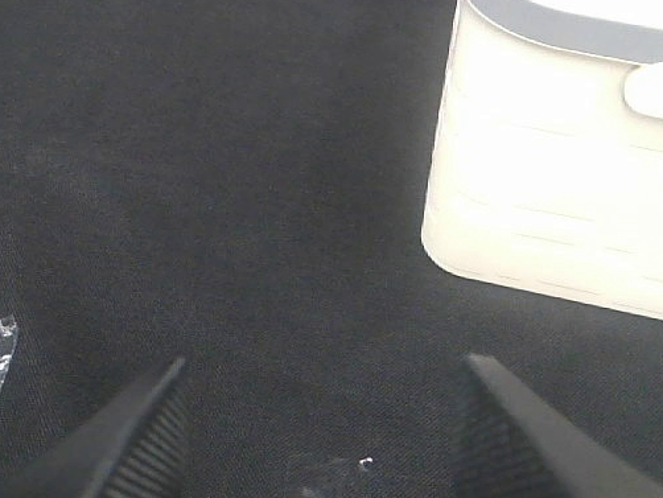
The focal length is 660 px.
The straight-line distance between the spot at (572, 361) and the white bin seen at (572, 190) is 11.7 cm.
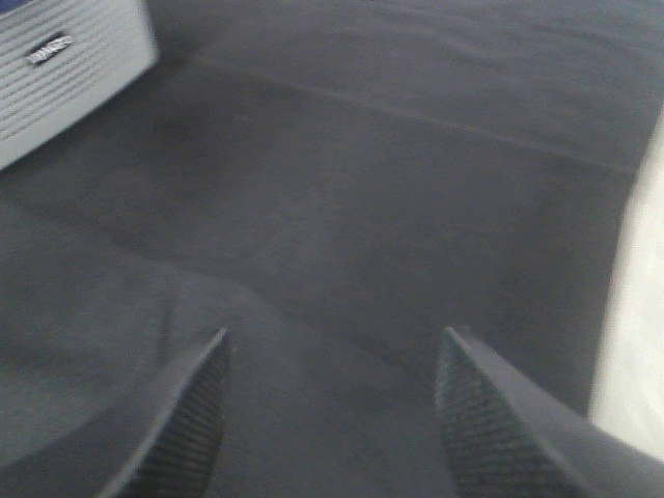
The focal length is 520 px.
The straight-line distance between the grey basket seen at (62, 73) and the spot at (106, 34) is 7.0 cm.
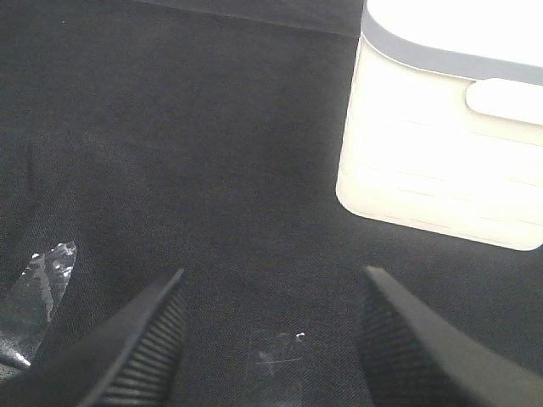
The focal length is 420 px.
The straight-line distance between the white bin seen at (450, 127) and the spot at (451, 222) is 13.1 cm.
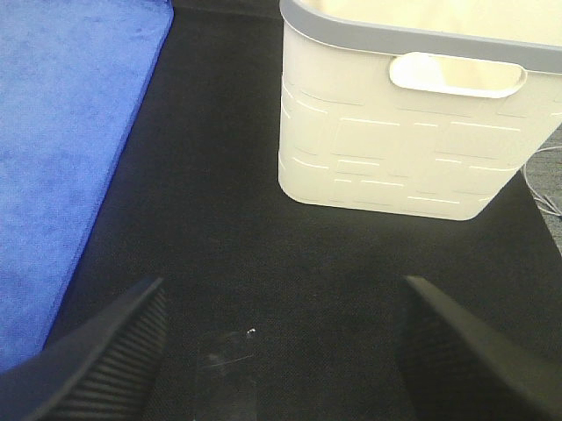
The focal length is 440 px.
The straight-line distance between the spot at (263, 108) and the cream basket seen at (404, 141) is 21.7 cm.
